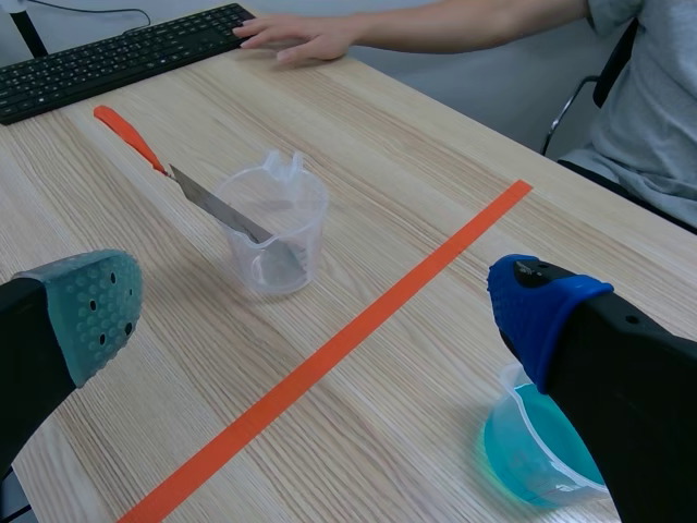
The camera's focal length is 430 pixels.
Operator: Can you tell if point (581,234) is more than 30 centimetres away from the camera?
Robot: Yes.
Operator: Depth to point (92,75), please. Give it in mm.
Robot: 584 millimetres.
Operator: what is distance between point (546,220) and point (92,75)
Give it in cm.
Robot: 62.4 centimetres.
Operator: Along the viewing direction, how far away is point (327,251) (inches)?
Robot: 16.8 inches.
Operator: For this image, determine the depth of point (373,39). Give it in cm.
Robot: 66.3 centimetres.
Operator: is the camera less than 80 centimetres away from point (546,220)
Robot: Yes.
